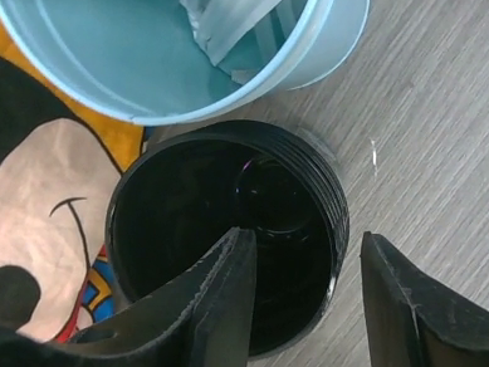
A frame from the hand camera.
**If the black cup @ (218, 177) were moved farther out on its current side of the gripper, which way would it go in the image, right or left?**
left

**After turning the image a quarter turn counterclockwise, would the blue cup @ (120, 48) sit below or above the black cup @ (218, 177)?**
below

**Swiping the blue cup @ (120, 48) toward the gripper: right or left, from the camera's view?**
right

